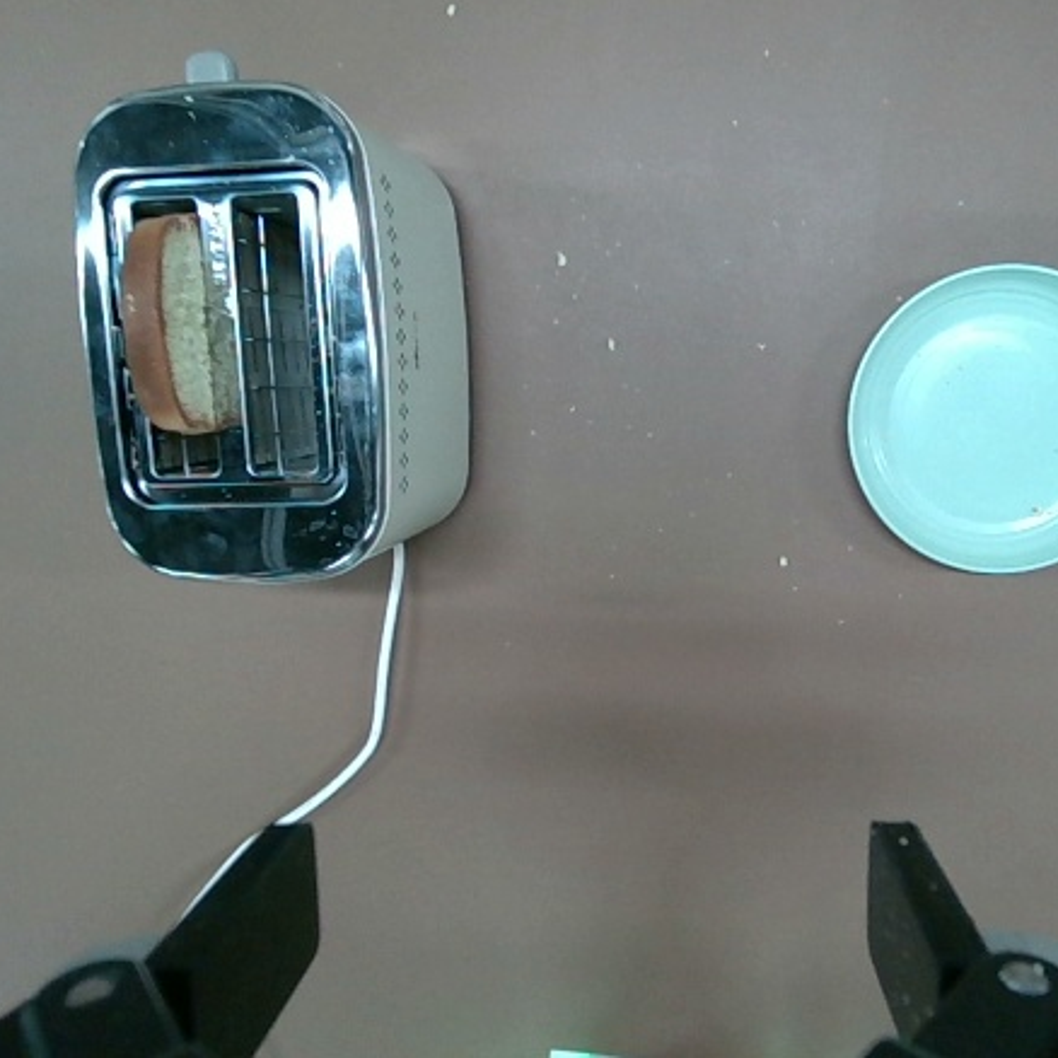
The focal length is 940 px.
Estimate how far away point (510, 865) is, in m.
0.68
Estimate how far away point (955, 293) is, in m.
0.60
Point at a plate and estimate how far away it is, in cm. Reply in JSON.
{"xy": [1003, 423], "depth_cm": 61.0}
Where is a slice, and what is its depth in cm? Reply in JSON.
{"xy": [177, 322], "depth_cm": 42.8}
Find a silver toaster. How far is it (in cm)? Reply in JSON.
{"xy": [327, 225], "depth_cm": 45.2}
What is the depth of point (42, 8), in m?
0.63
